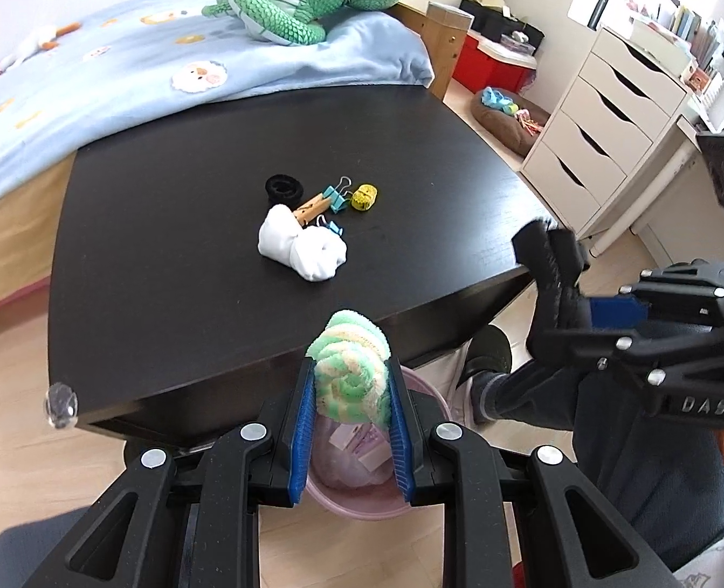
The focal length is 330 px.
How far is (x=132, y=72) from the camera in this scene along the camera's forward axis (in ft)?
1.215

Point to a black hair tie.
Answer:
[283, 188]

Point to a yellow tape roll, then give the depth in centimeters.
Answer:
(363, 197), 31.7 centimeters

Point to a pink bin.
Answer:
[346, 494]

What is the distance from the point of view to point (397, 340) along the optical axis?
0.440 meters

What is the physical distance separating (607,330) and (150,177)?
0.423 metres

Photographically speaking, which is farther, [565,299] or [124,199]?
[124,199]

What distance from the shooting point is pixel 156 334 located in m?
0.225

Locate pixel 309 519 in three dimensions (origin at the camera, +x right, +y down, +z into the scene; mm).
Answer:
(-89, 397, 480)

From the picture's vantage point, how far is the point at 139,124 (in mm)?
345

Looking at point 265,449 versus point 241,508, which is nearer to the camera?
point 241,508

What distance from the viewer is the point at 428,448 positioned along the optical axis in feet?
0.256

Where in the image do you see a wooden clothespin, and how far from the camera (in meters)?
(312, 205), 0.300 meters

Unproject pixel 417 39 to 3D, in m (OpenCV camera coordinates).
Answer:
(0.106, -0.463, 0.468)

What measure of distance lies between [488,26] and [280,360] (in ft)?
5.745

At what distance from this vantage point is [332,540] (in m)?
0.466

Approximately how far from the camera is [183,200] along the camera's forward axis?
294 mm

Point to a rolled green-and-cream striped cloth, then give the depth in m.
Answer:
(350, 373), 0.108 m

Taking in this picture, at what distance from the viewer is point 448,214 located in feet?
1.134

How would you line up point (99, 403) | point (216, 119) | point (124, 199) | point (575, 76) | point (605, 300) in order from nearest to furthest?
1. point (605, 300)
2. point (99, 403)
3. point (124, 199)
4. point (216, 119)
5. point (575, 76)

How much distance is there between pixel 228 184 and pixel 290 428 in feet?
0.991

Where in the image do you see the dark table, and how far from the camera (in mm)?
[158, 247], 262 mm

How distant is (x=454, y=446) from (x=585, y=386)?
293 millimetres
